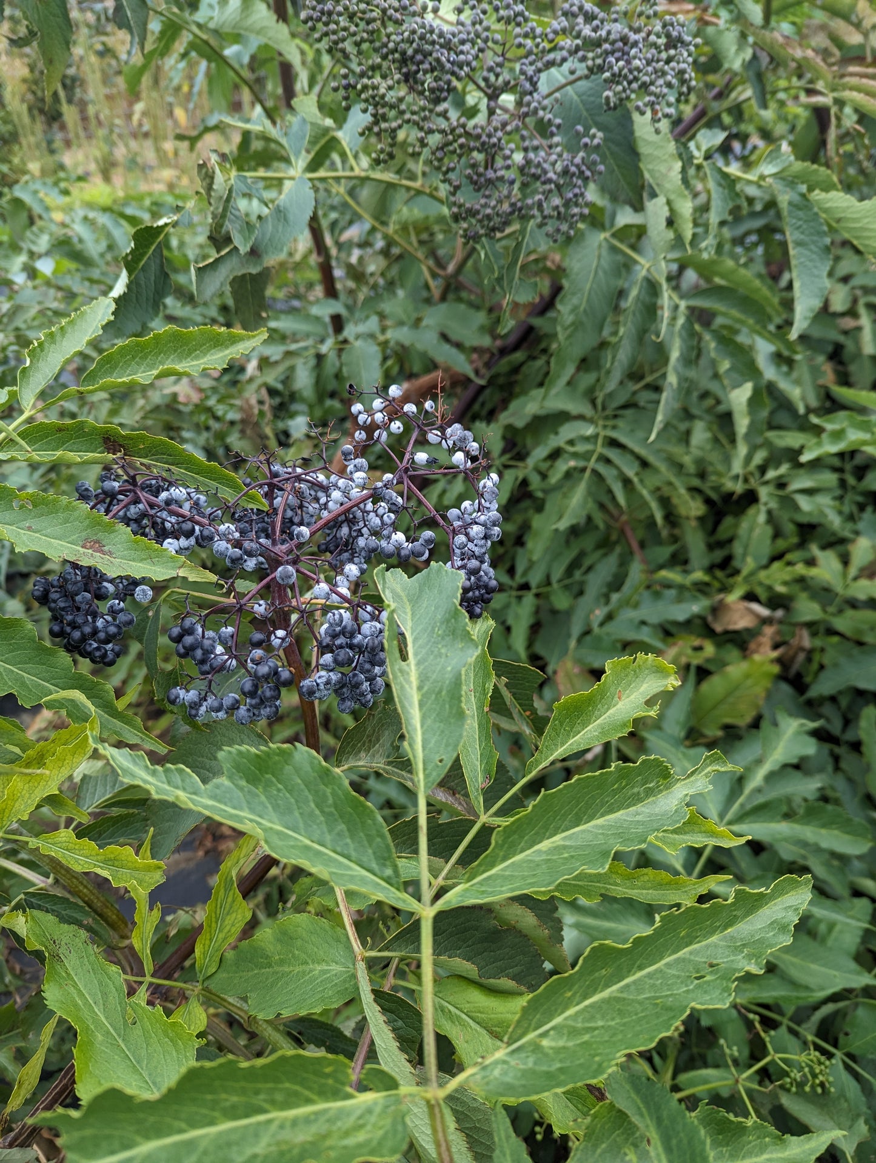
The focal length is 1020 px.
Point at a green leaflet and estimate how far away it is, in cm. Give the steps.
Location: (636, 991)
Edge pixels: (476, 1089), (807, 886)
Apparent size = sqrt((807 - 476)^2 + (1089 - 886)^2) = 388 px
Physical size ≈ 10.5 cm
Distance from the camera = focal length * physical size / apparent size = 1020 * 10.5 / 388 = 27.6 cm
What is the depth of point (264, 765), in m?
0.284
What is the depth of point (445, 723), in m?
0.306
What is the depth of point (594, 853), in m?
0.295
